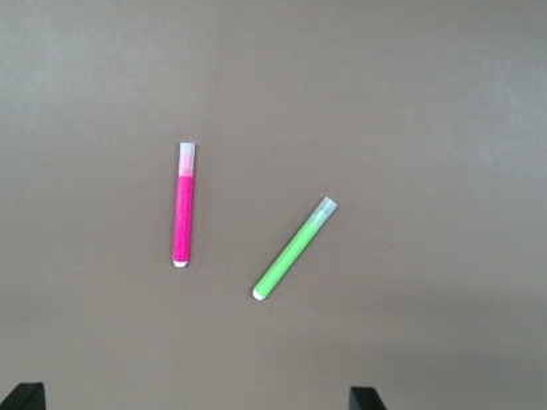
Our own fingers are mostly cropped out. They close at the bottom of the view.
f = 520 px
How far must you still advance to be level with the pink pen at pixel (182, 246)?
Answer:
15.4 inches
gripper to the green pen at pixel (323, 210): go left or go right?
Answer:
Right
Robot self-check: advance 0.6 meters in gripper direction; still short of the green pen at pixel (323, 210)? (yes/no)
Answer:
No
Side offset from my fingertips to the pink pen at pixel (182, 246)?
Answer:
Left by 1.7 inches
